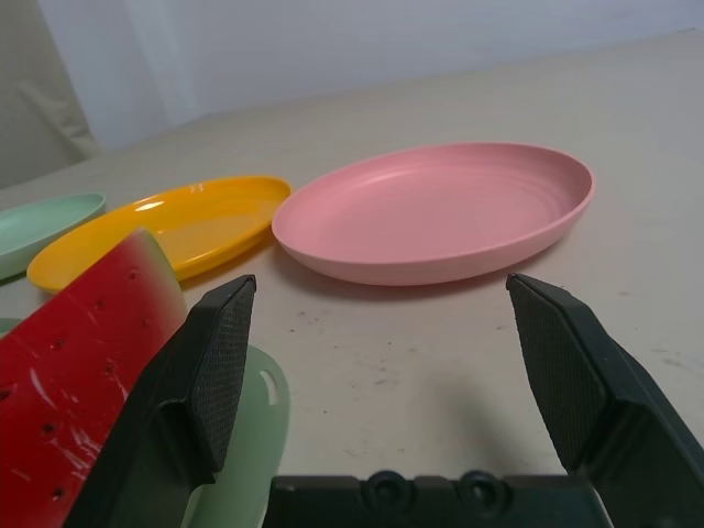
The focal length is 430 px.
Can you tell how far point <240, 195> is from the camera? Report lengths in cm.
40.6 cm
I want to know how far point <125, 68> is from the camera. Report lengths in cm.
94.8 cm
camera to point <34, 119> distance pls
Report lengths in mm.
976 mm
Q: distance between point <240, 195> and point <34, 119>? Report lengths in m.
0.877 m
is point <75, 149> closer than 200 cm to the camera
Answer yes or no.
yes
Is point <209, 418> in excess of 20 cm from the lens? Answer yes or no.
no
